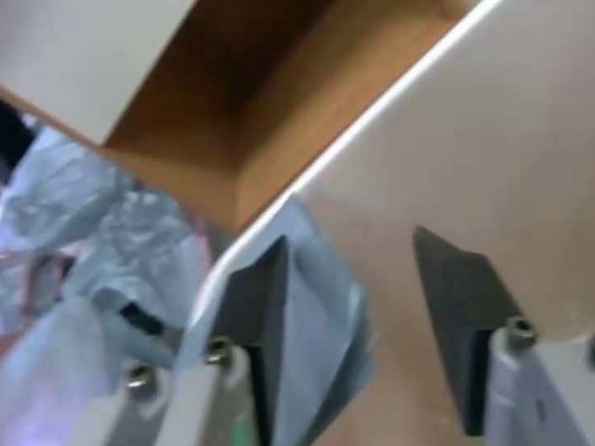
How far from the camera would you say the spot at (526, 44) is, in millimeters?
168
How far from the camera would you say the spot at (431, 221) is, in millimeters?
228
How far from the camera would you say the spot at (146, 199) is, in millimeters?
834
How far from the camera would you say the spot at (449, 110) is, in millimeters?
189
How far from the camera would you say the spot at (97, 52) is, in millimeters?
419
How far from the camera would you say the spot at (504, 92) is, in millimeters?
182
